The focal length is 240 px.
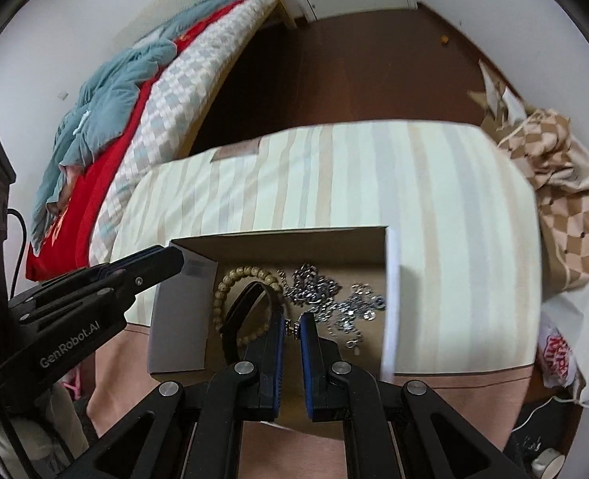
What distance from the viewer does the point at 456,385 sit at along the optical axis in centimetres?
13.1

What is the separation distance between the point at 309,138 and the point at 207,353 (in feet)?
0.847

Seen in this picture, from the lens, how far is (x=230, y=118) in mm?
1141

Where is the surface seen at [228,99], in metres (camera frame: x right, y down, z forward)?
(-0.380, -0.829, 1.233)

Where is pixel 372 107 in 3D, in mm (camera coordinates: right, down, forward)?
(309, -527, 837)

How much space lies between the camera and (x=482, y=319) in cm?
14.1

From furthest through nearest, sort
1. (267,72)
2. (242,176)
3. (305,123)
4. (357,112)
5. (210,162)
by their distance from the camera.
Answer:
(267,72), (305,123), (357,112), (210,162), (242,176)

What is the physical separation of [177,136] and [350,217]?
467 mm

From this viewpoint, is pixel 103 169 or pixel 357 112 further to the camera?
pixel 357 112

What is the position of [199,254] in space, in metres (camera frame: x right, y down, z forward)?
(-0.091, 0.014, 0.222)

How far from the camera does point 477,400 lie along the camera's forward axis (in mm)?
118

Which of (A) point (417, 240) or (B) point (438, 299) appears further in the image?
(A) point (417, 240)

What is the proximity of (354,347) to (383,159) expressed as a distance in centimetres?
17.4

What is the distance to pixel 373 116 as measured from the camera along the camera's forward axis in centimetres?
82.0

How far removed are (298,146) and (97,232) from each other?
0.405m

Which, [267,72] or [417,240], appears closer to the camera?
[417,240]

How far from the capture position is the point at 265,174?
26.9 cm

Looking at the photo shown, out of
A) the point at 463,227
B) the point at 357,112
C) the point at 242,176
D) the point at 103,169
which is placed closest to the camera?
the point at 463,227

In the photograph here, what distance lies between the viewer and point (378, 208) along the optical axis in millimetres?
208

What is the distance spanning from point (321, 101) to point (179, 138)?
2.318 feet

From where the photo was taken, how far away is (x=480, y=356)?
131 millimetres

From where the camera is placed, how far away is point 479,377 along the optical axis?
0.409ft

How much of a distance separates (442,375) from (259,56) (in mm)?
1914
